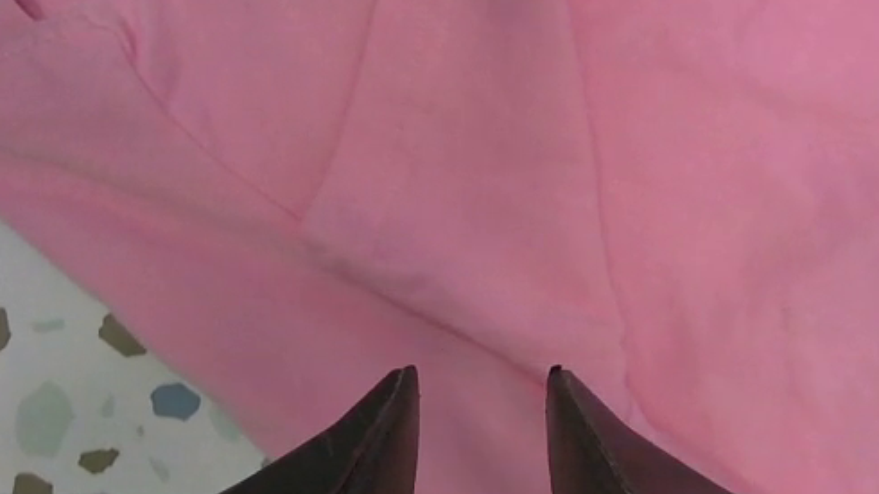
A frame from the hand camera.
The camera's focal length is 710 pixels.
measured depth of the pink shirt at (680, 130) - 8.5 in
the pink shirt at (680, 130) horizontal side vs hand - right
